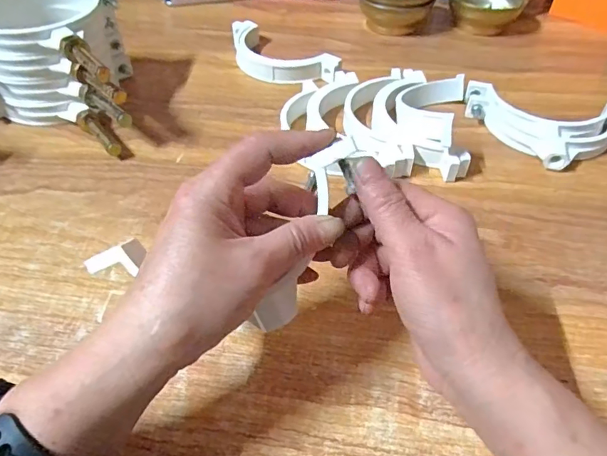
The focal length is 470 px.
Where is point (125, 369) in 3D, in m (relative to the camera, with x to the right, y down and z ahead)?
(-0.070, 0.055, 0.184)

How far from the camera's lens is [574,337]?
0.302 meters

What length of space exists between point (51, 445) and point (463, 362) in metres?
0.165

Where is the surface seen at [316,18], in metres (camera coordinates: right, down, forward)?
(0.018, -0.290, 0.654)

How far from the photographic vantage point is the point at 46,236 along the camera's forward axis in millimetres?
360

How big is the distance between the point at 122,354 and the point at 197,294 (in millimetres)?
37

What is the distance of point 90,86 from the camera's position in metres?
0.423

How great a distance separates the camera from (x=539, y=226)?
0.372 metres

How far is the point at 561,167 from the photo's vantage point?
1.351 feet

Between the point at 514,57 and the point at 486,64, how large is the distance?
0.152ft

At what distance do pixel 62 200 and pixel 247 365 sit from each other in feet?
0.721

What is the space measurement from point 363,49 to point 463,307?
1.502 feet

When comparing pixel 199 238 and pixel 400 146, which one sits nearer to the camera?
pixel 199 238

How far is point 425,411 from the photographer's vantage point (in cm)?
26.9

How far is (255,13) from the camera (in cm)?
65.0

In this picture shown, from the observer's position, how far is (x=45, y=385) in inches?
7.25

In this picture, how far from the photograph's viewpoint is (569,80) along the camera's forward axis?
1.803 ft

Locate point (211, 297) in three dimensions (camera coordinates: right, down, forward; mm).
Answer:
(-37, 28, 192)

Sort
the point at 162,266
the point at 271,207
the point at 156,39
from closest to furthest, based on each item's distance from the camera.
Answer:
the point at 162,266 → the point at 271,207 → the point at 156,39

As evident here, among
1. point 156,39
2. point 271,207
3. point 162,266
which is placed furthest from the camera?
point 156,39

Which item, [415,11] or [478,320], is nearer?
[478,320]

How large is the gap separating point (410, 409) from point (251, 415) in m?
0.090

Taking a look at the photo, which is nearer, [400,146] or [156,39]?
[400,146]
